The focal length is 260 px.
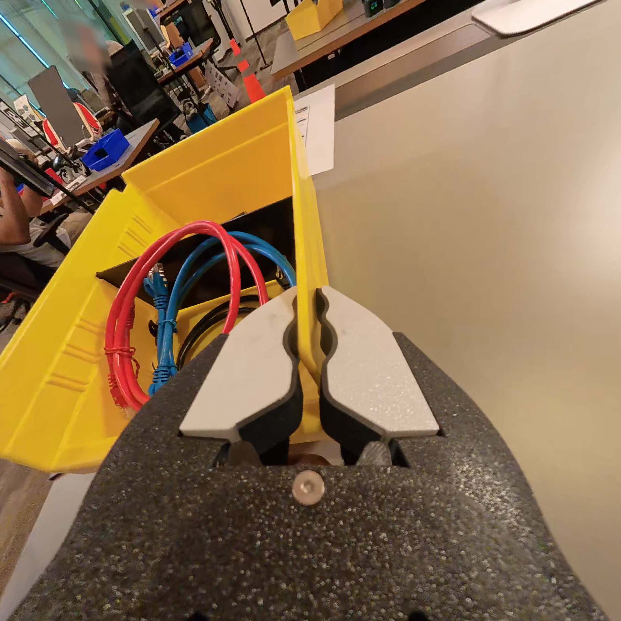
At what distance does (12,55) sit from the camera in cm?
439.6

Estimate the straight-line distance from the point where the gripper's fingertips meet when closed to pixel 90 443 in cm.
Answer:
18.6

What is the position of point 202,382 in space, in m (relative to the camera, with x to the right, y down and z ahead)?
(-0.031, 0.021, 0.076)

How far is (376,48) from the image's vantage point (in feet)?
4.339

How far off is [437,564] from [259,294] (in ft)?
0.526

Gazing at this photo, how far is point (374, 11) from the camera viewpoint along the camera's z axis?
120.1 centimetres

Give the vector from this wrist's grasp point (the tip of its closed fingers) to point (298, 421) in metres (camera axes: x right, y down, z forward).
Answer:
(-0.003, 0.044, -0.064)

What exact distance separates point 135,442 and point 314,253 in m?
0.131

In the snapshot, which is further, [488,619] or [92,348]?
[92,348]

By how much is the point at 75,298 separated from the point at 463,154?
38.1 cm

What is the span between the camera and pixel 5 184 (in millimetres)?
1235

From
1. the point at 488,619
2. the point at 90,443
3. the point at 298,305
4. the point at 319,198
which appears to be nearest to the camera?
the point at 488,619

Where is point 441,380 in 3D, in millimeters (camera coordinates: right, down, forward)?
(39, 21, 77)

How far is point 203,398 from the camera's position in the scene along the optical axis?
7.1 cm

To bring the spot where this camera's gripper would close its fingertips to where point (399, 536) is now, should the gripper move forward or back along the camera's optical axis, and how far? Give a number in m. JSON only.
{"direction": "back", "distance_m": 0.100}

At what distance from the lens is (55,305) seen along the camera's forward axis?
204mm

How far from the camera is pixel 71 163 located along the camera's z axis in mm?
1870

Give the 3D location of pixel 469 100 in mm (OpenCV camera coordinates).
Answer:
(184, -243, 302)

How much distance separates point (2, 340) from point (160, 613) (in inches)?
156.15

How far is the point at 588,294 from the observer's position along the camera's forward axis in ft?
0.516

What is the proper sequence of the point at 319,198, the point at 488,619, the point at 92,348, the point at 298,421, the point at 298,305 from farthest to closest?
the point at 319,198, the point at 92,348, the point at 298,305, the point at 298,421, the point at 488,619

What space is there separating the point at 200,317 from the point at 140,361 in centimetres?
6.6

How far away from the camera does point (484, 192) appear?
22.5 cm

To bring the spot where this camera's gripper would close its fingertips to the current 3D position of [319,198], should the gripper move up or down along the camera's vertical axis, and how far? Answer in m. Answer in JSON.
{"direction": "up", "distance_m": 0.124}

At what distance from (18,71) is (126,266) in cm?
766.1

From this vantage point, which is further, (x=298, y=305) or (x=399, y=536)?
(x=298, y=305)

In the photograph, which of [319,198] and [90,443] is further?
[319,198]
